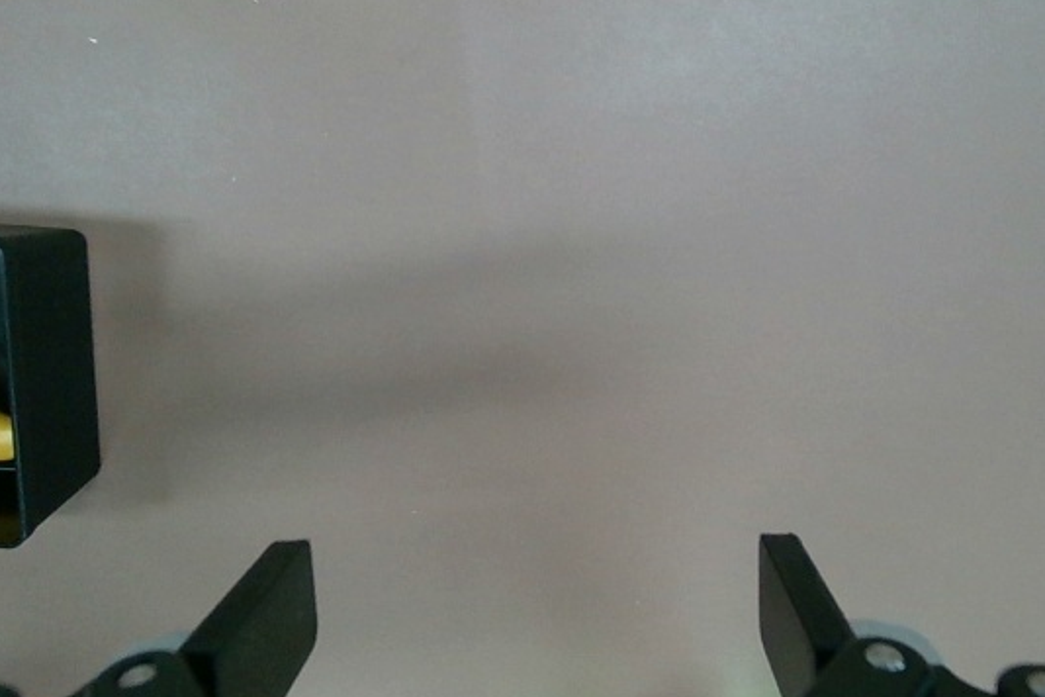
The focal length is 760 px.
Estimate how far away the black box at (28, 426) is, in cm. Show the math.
Physical size ~ 23.3 cm
Endpoints: (28, 228), (28, 535)
Size in pixels = 535 - 228 = 307 px
Distance from the camera = focal length * physical size / size in pixels = 760 * 23.3 / 307 = 57.7 cm
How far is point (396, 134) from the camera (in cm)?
60.9
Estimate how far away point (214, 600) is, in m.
0.70
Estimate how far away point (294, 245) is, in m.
0.63
